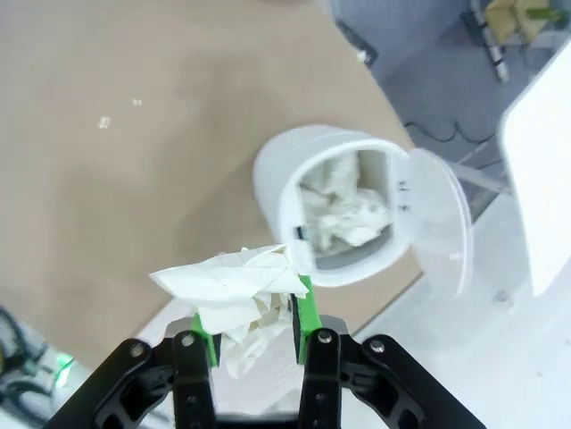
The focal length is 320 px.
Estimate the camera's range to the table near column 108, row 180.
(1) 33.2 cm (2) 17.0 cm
1
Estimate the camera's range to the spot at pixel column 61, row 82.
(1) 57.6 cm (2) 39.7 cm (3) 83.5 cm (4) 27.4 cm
4
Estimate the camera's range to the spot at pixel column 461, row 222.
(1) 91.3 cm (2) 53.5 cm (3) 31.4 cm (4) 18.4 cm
4
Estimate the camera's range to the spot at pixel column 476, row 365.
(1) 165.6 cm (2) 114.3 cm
2
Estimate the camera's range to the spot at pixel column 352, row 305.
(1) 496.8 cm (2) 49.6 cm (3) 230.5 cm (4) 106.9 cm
2
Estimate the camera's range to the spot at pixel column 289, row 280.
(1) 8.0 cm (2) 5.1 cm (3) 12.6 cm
3
